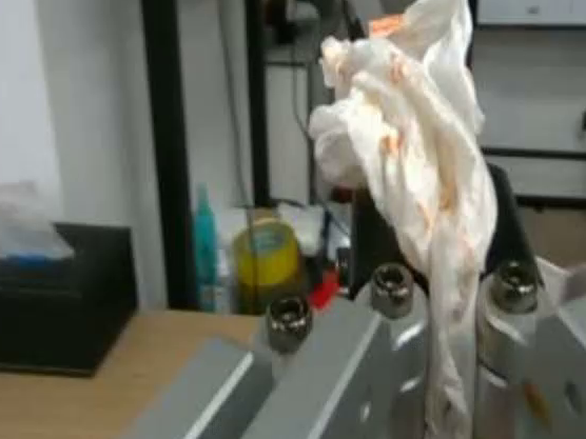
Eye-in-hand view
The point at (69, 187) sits 765 mm from the camera.
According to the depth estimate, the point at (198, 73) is 1075 mm from the camera.
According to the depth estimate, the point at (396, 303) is 94 mm from the camera.
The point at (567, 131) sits 2795 mm from the camera.
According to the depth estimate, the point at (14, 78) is 699 mm from the camera.
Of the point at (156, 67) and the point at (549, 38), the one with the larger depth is the point at (549, 38).
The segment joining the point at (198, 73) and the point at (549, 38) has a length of 2311 mm.
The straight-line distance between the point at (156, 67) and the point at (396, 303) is 745 mm.
